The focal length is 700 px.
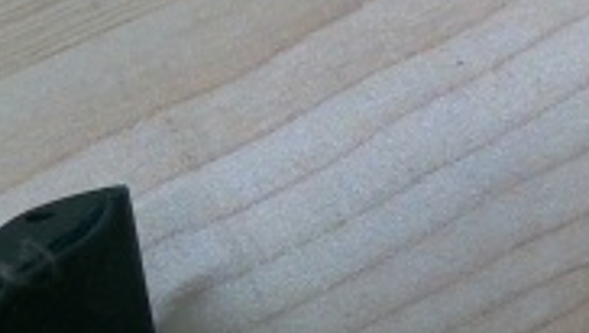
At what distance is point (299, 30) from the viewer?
0.12 m

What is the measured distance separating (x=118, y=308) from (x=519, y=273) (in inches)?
2.02

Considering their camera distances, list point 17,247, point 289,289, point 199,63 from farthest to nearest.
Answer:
point 199,63 → point 289,289 → point 17,247

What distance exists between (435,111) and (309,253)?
0.03 m

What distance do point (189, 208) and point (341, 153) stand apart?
23mm

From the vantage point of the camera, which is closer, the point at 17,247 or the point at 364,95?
the point at 17,247

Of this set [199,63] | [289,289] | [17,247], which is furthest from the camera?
[199,63]

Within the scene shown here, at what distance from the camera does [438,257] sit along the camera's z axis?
0.317 ft

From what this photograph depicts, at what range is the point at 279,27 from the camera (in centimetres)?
12.0

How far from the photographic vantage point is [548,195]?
98mm

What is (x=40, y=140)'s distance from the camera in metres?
0.12

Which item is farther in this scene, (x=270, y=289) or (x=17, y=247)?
(x=270, y=289)

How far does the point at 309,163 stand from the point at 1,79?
0.170 feet

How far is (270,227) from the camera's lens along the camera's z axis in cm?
10.4

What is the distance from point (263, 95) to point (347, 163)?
0.059 feet

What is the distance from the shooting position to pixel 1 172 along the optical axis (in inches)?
4.56

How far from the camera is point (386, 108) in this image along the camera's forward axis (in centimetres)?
10.9

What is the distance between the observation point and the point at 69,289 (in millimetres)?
76

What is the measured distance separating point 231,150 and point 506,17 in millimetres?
49

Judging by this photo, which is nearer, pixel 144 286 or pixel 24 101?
pixel 144 286

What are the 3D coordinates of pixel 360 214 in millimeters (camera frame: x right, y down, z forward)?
(10, 7, 102)

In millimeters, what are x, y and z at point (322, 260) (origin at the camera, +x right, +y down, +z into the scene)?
(4, 13, 100)

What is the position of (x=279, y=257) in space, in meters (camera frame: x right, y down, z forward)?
(-0.002, 0.013, 0.101)
